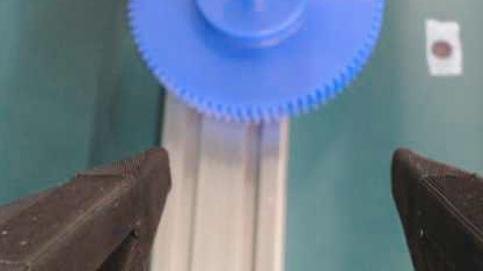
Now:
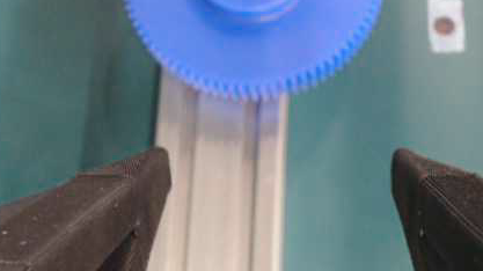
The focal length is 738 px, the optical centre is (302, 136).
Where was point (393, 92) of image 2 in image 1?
[392, 114]
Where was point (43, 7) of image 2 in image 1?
[50, 31]
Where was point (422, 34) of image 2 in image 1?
[420, 57]
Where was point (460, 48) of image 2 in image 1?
[457, 70]
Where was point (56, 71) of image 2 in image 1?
[62, 93]
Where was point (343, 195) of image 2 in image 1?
[343, 215]
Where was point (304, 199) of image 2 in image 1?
[304, 219]
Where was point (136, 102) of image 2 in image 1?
[140, 124]
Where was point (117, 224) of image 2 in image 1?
on the gripper
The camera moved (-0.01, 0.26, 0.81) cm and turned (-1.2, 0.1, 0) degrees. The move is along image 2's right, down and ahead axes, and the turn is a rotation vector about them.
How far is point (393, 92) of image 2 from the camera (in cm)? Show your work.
Match in image 1: (392, 114)
Lens distortion: small
Without the rotation = (392, 114) rotated by (1.2, -0.1, 0) degrees = (391, 99)
Parallax in y = 99 − 92 = 7 px, too small to triangulate
Depth by eye ≈ 37.6 cm
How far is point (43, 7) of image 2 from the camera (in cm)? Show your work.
Match in image 1: (50, 31)
Lens distortion: small
Without the rotation = (50, 31) rotated by (1.2, -0.1, 0) degrees = (48, 15)
Parallax in y = 15 − 7 = 8 px, too small to triangulate
Depth by eye ≈ 39.9 cm
